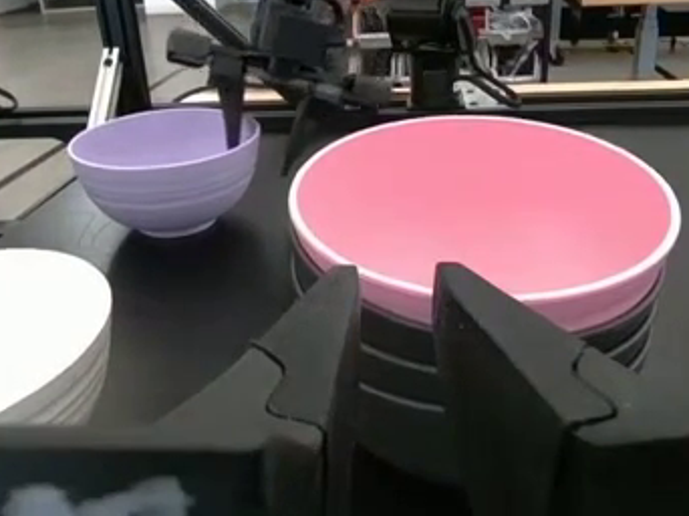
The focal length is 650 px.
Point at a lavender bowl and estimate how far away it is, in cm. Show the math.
Pixel: (164, 178)
Edges: (75, 172), (252, 172)
Size in pixels = 252 - 75 = 177 px
Actual size ≈ 12.7 cm
Depth = focal length × actual size / size in pixels = 650 × 12.7 / 177 = 46.6 cm
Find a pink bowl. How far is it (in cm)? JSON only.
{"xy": [514, 196], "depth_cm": 31.5}
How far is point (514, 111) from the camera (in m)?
0.73
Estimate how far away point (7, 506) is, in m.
0.04
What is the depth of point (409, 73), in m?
0.73
